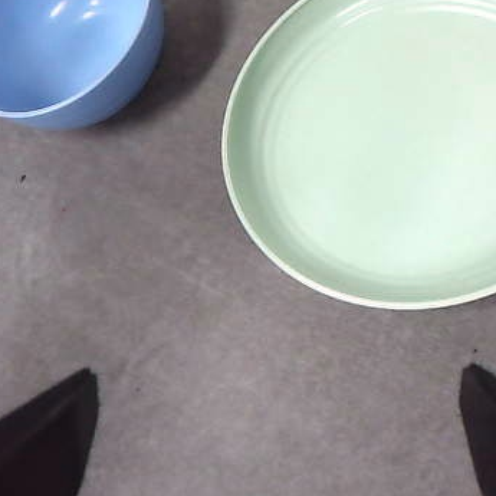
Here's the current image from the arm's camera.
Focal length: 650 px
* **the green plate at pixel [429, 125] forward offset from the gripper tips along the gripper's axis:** 23.5 centimetres
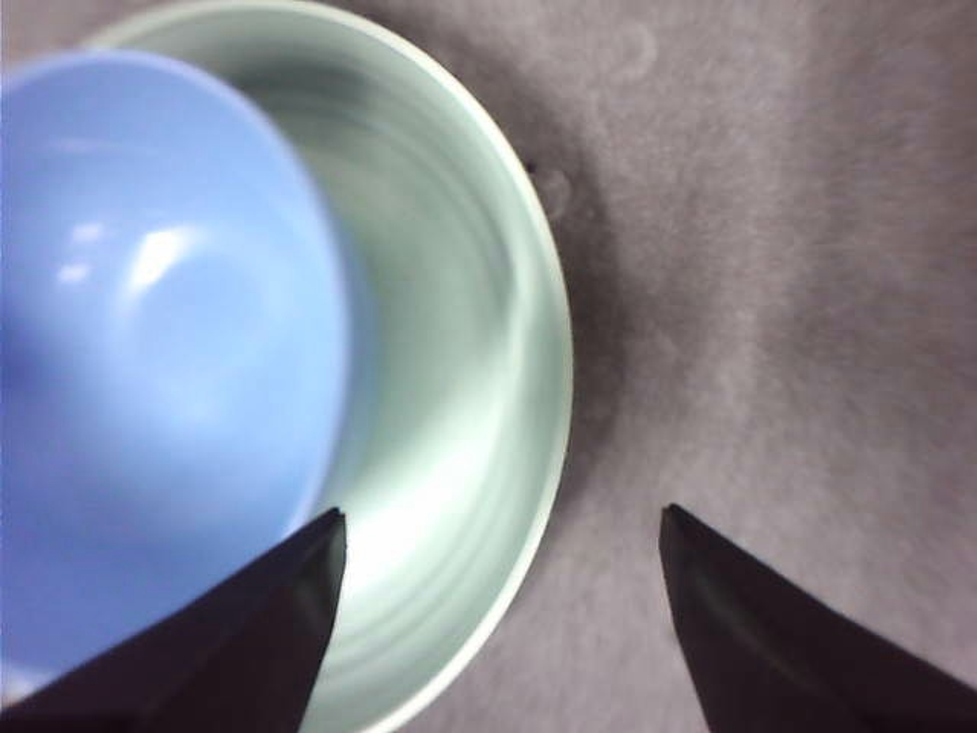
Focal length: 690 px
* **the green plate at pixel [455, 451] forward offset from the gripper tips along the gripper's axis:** 5.9 centimetres
